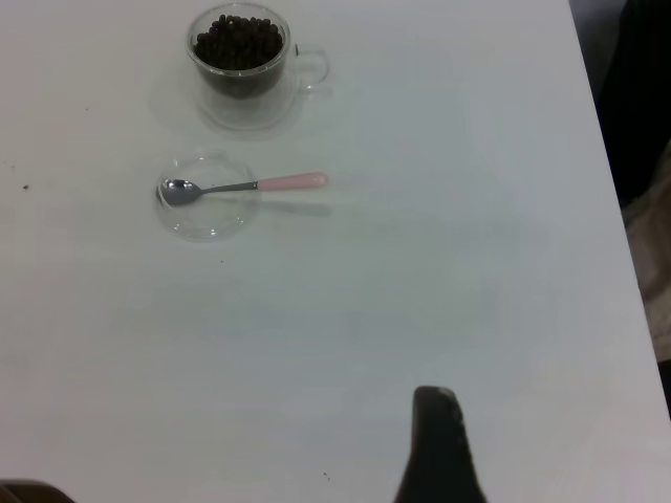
Guess how far the spot at x=273, y=429 is from the lens.
1) 205.4 centimeters
2) 435.6 centimeters
3) 45.7 centimeters
4) 96.8 centimeters
3
Guess how far the spot at x=569, y=278 is from the lens.
1) 29.1 centimeters
2) 52.4 centimeters
2
Guess how far the spot at x=614, y=371 is from the lens.
1) 91.0 centimeters
2) 48.6 centimeters
2
